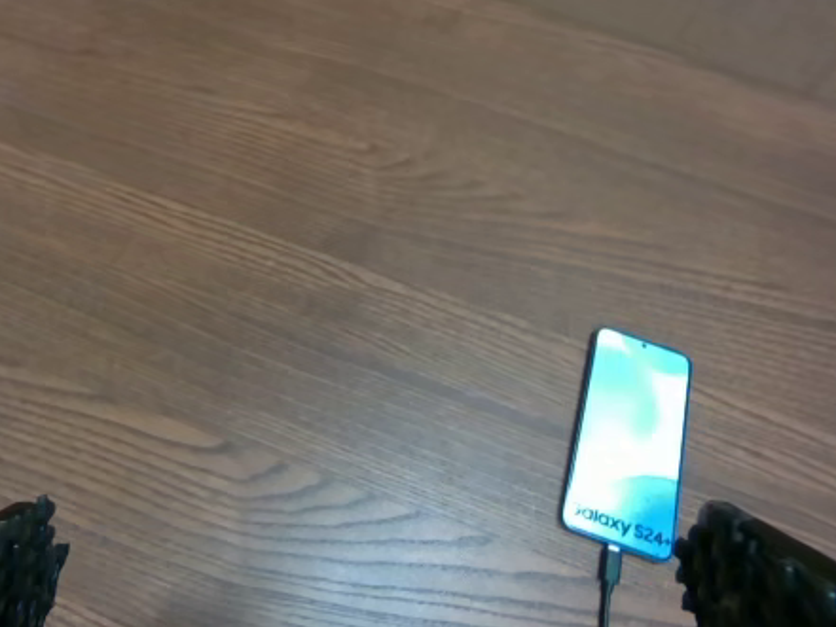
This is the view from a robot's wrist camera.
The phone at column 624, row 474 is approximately 7.8 centimeters in width.
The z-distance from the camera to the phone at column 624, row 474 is 42.3 centimeters.
